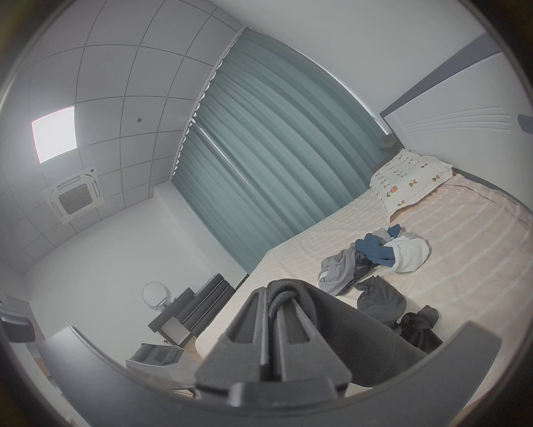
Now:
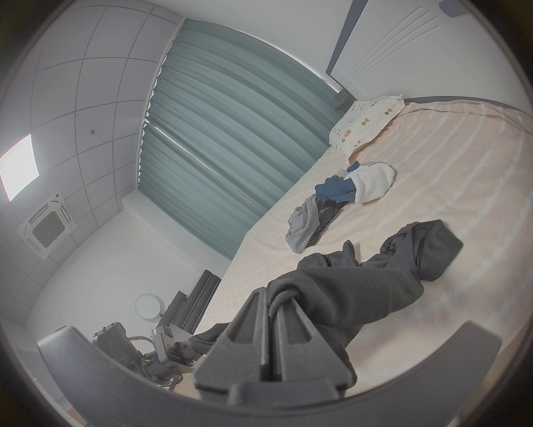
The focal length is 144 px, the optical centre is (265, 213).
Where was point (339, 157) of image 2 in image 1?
[379, 207]
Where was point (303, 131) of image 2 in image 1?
[345, 165]
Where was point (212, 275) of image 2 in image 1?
[223, 280]
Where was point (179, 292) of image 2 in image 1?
[188, 289]
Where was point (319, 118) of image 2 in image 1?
[362, 155]
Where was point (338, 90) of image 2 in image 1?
[387, 132]
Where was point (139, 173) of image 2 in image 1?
[176, 168]
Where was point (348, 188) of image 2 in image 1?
[387, 255]
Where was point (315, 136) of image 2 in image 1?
[355, 172]
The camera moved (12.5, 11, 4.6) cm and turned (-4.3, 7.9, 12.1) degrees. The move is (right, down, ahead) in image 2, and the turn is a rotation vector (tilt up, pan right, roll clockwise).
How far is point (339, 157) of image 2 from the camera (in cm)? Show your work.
Same point in image 1: (379, 207)
Lens distortion: too large to triangulate
Depth by eye ≈ 80.9 cm
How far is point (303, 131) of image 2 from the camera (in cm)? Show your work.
Same point in image 1: (345, 165)
Lens distortion: too large to triangulate
Depth by eye ≈ 141.7 cm
